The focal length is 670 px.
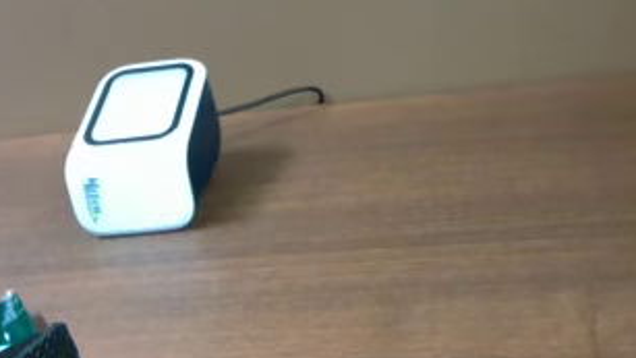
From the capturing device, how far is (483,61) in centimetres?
59.4

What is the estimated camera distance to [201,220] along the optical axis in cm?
50.2

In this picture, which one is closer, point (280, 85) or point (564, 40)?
point (564, 40)

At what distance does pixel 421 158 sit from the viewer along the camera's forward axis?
1.692 feet

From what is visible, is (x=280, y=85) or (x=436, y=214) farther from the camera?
(x=280, y=85)

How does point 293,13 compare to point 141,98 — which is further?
point 293,13

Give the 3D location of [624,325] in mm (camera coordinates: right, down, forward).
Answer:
(154, 74, 328)

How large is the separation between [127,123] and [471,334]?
290 mm

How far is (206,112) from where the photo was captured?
0.518 m

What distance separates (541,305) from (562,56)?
0.999 ft

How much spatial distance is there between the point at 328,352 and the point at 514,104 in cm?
30.1

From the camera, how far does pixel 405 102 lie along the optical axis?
60.7cm

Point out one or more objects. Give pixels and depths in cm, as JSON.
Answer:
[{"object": "scanner", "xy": [141, 147], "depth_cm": 48.0}]

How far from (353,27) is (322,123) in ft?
0.296

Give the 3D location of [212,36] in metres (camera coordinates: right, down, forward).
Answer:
(-0.095, -0.132, 0.624)

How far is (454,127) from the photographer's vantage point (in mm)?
545

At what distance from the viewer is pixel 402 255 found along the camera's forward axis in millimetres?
417

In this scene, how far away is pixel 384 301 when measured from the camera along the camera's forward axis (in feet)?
1.263
